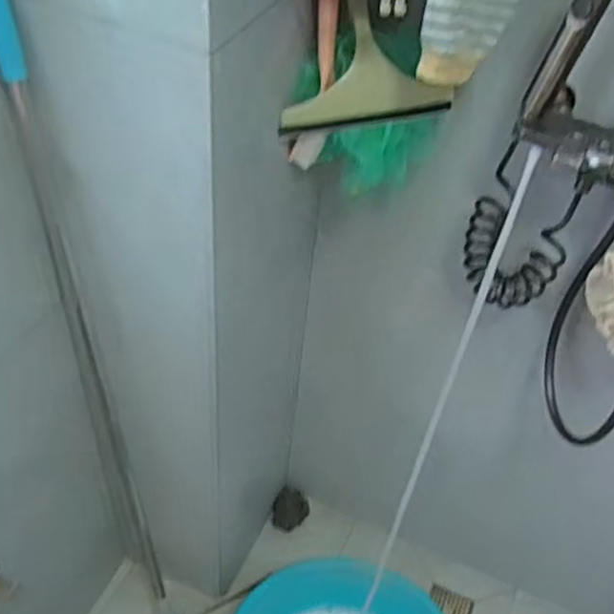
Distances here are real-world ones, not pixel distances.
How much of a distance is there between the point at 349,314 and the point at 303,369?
0.607 feet

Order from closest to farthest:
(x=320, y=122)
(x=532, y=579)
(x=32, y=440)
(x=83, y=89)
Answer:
(x=83, y=89), (x=320, y=122), (x=32, y=440), (x=532, y=579)

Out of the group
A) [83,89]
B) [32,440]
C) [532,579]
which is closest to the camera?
[83,89]

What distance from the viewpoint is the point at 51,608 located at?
124.7cm

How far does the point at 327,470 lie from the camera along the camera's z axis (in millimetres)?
1561

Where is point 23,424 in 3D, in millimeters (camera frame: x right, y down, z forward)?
(-437, 185, 1080)

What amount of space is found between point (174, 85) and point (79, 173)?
18.6cm

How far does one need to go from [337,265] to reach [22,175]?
0.536m

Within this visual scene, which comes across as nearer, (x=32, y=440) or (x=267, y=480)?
(x=32, y=440)

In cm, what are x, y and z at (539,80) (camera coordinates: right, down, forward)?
(24.9, -23.4, 80.6)

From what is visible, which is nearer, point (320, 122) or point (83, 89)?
point (83, 89)

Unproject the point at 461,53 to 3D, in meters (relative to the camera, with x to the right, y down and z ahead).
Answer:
(0.160, -0.253, 0.783)

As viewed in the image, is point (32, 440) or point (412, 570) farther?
point (412, 570)

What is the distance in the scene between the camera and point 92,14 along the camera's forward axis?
27.42 inches

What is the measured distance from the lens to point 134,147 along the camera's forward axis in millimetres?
764

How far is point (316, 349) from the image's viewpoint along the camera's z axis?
1.346 metres

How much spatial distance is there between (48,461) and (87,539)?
23.0 centimetres

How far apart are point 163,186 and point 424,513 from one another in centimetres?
98.1

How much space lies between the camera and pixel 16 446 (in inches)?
42.94

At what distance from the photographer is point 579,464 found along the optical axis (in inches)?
47.75

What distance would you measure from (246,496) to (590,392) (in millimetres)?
740

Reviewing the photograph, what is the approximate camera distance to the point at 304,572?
1378 mm

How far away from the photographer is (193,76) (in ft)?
2.252
